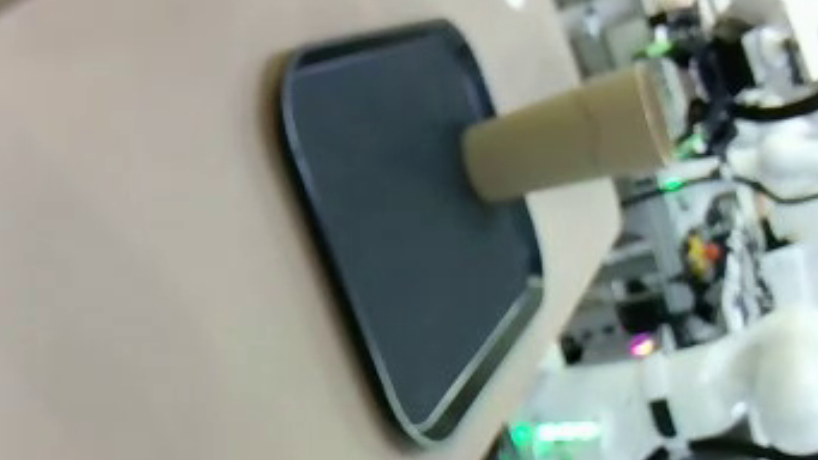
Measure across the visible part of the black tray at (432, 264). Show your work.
Real size ≈ 26.1 cm
Opposite edges: (358, 40), (479, 391)
Size in pixels = √((479 − 358)² + (391 − 40)²) = 371 px
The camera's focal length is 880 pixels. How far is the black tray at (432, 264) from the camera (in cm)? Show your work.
Depth = focal length × real size ÷ size in pixels = 880 × 26.1 ÷ 371 = 61.9 cm
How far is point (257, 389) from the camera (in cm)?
42.5
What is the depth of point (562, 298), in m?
0.852
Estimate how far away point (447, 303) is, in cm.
62.4
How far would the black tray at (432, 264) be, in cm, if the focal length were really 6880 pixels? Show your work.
Depth = focal length × real size ÷ size in pixels = 6880 × 26.1 ÷ 371 = 484.0 cm
